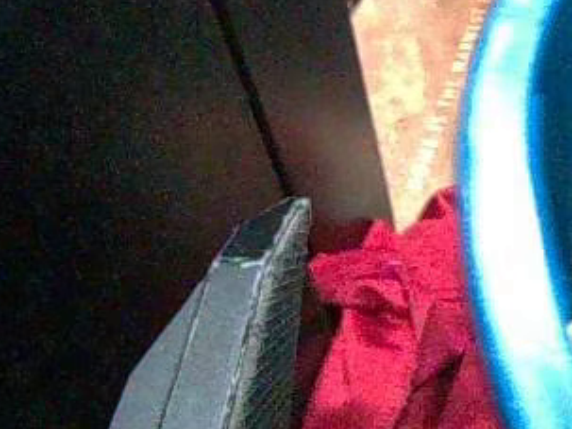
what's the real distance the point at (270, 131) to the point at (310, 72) roughly 0.040 meters
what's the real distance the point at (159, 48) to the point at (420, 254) roughly 0.161 meters
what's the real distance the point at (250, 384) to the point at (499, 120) roughly 0.087 meters
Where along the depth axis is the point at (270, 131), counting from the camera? The point at (270, 131) sits about 0.290 meters away.
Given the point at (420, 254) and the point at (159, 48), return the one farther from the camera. Looks like the point at (420, 254).
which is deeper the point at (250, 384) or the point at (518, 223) The point at (518, 223) sits farther back.
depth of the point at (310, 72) It's 0.315 meters away.
